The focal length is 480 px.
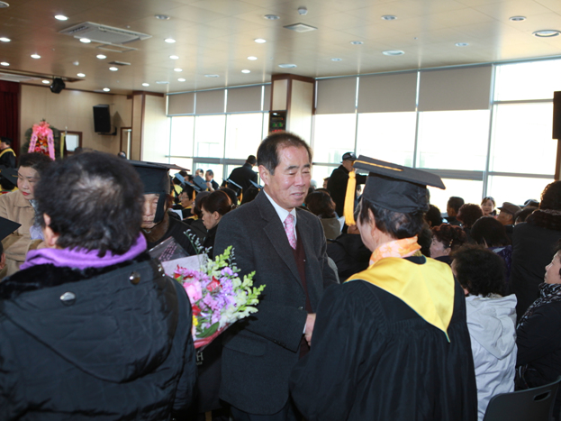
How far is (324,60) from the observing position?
993 centimetres

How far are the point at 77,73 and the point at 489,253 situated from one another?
545 inches

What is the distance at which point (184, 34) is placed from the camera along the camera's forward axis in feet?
27.8

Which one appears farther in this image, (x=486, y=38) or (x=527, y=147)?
(x=527, y=147)

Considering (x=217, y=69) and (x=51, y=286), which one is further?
(x=217, y=69)

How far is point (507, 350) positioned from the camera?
215 centimetres

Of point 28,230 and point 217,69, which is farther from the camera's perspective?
point 217,69

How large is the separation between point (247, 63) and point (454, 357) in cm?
1008

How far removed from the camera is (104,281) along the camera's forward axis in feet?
3.53

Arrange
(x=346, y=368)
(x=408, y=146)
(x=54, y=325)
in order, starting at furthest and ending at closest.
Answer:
(x=408, y=146)
(x=346, y=368)
(x=54, y=325)

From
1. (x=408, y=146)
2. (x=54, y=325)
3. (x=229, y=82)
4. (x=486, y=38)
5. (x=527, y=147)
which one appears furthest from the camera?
(x=229, y=82)

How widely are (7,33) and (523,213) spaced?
945cm

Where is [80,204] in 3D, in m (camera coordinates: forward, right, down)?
(1.06, -0.44, -0.01)

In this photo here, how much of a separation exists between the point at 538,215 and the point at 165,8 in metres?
5.77

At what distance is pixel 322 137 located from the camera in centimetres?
1233

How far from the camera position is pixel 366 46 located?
8484 mm

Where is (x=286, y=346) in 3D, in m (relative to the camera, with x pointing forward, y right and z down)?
(1.83, 0.02, 0.52)

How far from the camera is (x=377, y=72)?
35.7 ft

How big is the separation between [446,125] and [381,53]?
222 centimetres

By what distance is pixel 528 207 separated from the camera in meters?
5.00

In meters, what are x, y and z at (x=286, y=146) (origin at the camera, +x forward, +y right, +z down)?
(2.13, 0.03, -0.28)

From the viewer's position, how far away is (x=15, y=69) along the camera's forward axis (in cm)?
1382

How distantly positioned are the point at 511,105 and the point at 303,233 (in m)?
8.40
